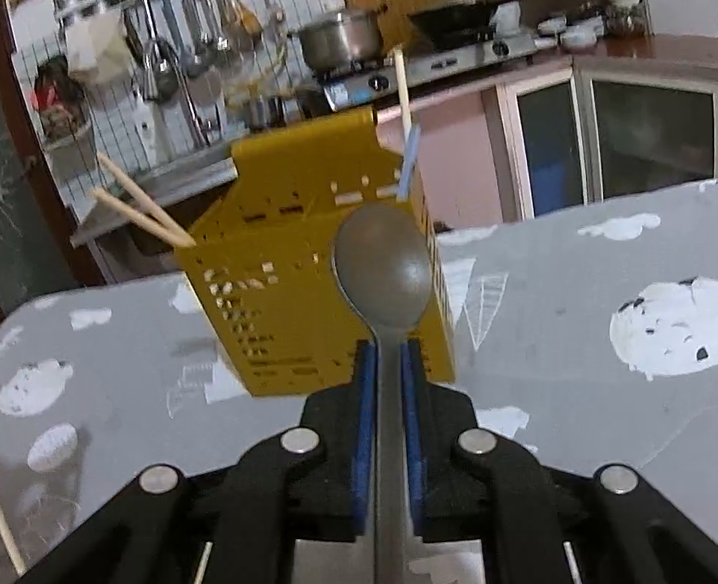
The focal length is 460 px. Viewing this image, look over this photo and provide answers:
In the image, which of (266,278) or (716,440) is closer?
(716,440)

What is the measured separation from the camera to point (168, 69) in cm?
122.4

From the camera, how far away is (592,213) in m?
0.393

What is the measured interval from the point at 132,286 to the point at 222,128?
1.011 metres

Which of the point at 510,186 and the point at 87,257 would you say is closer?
the point at 510,186

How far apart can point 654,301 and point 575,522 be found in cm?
27.6

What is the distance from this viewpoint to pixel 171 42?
125.5 centimetres

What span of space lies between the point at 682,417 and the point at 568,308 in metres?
0.124

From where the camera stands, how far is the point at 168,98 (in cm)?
134.8

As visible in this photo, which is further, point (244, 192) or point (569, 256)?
point (569, 256)

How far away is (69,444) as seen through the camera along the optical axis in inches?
12.75

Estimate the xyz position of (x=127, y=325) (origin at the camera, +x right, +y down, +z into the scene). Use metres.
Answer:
(-0.260, 0.044, 0.471)

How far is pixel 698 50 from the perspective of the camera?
929mm

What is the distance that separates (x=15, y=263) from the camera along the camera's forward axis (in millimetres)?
1421

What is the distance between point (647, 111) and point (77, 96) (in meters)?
1.771

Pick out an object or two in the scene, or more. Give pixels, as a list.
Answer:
- spoon (381, 276)

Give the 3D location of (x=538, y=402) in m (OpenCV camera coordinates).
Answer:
(0.104, 0.068, 0.253)

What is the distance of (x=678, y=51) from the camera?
38.16 inches
